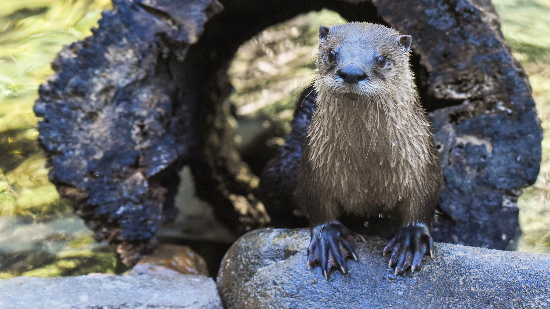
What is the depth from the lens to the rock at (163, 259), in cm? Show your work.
Edges: (127, 273), (208, 273)
Actual size parallel to the image plane ≈ 10.2 cm
Size in the image = 208 - 127 = 81 px
Focal length ≈ 3750 px
Distance = focal length × actual size / size in the image = 3750 × 10.2 / 81 = 472.2 cm
